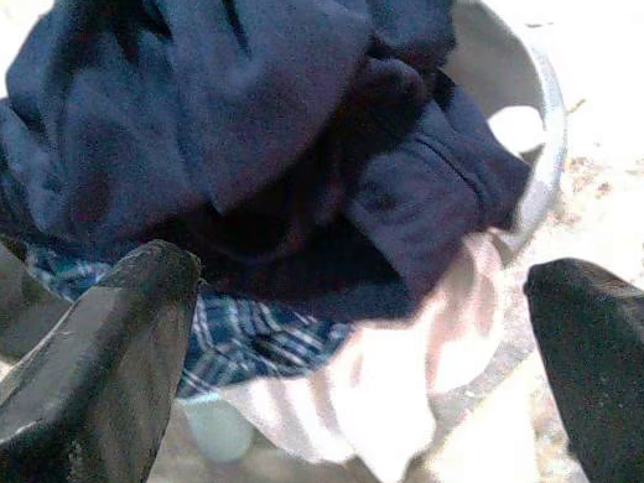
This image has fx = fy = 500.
The z-distance from the camera to the point at (x=62, y=149) is 151 mm.
Between the point at (x=445, y=102) and the point at (x=81, y=307), the one that lies farther from the camera is the point at (x=445, y=102).
The camera is separated from the point at (x=367, y=89) by 185 mm.
In camera coordinates, the point at (x=483, y=136) has a depth of 207 mm.
The point at (x=145, y=479) has a depth from the camera of 78 mm.
